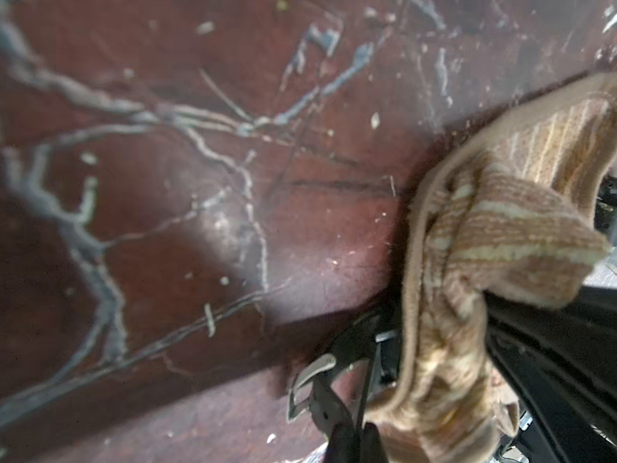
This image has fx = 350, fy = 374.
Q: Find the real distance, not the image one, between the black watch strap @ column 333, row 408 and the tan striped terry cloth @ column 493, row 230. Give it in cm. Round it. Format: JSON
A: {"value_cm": 6}
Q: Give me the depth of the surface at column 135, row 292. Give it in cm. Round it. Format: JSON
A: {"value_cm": 7}
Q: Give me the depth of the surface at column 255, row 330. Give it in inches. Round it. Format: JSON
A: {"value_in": 4}
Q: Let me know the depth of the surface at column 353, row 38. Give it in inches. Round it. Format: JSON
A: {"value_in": 3}
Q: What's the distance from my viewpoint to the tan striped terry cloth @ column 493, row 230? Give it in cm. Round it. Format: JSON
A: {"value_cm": 9}
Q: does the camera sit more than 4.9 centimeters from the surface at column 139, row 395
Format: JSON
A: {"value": true}
